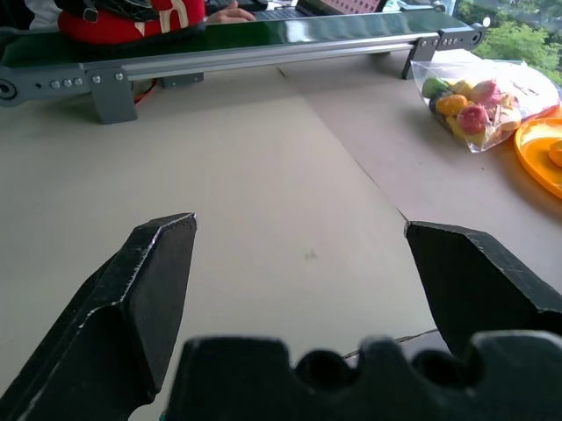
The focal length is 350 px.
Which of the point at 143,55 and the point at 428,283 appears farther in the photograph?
the point at 143,55

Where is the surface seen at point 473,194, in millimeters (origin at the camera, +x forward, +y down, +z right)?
(373, -16, 213)

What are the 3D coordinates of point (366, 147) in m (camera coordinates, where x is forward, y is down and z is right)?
(0.418, -0.074, 0.108)

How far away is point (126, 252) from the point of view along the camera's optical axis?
2.72 inches

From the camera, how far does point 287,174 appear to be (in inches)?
14.60

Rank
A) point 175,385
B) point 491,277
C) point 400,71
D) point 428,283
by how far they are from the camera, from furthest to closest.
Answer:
1. point 400,71
2. point 428,283
3. point 491,277
4. point 175,385

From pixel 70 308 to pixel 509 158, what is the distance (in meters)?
0.496

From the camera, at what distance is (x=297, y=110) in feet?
1.525

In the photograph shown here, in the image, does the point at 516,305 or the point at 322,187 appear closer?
the point at 516,305

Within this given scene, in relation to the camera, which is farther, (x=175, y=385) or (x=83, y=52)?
(x=83, y=52)

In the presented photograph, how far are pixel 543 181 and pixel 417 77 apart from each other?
0.217m

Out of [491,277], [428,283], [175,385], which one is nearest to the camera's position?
[175,385]

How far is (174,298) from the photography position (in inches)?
3.15

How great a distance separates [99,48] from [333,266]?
32.0cm

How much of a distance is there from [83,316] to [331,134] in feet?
1.328

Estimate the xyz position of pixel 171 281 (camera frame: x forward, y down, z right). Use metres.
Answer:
(0.079, 0.016, -0.024)

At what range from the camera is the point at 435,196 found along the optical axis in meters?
0.367

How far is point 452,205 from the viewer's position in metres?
0.358

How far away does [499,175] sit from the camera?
0.399 m

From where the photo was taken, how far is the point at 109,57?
1.150 ft

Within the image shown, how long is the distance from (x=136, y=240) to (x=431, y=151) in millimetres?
419

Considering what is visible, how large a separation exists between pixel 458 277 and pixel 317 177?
0.981 ft

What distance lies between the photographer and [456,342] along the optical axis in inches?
3.02
